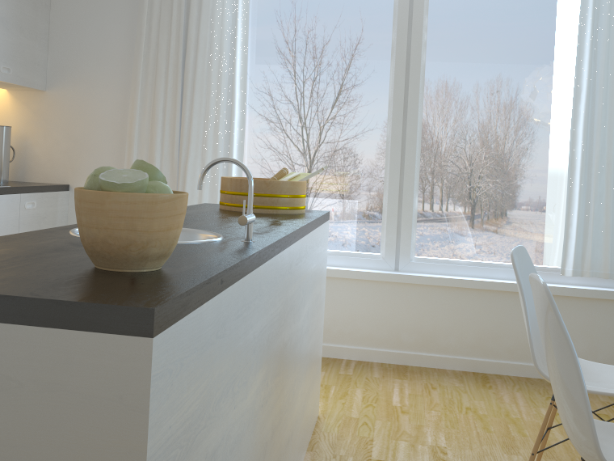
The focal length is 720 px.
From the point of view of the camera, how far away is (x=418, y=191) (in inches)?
173

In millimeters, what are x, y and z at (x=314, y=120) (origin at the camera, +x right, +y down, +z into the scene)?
(48, -684, 4435)

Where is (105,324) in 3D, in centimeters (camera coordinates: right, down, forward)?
(-28, 13, 98)

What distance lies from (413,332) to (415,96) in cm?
142

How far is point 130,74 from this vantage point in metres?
4.47

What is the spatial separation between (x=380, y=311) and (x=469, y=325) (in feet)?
1.71

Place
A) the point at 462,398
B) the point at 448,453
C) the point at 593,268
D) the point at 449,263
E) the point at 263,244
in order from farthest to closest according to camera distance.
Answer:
1. the point at 449,263
2. the point at 593,268
3. the point at 462,398
4. the point at 448,453
5. the point at 263,244

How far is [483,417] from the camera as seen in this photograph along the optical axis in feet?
11.6

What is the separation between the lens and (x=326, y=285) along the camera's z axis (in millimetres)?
4416

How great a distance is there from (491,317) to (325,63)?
1820mm

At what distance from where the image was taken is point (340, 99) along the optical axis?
4.40 metres

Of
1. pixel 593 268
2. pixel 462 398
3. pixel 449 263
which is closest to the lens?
pixel 462 398

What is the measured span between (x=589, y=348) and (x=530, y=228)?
2.45ft

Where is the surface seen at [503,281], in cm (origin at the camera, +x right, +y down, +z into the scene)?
(114, 29, 425)

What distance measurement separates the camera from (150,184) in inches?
50.2

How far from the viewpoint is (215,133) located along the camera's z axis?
4.33 metres

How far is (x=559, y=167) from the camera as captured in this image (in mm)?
4271

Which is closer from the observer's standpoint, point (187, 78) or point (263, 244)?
point (263, 244)

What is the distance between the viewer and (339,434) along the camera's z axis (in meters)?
3.20

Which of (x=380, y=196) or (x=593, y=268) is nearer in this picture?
(x=593, y=268)

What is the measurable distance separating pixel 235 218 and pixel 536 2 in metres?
2.65

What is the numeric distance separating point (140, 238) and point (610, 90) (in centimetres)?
352

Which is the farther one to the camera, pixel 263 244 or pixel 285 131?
pixel 285 131
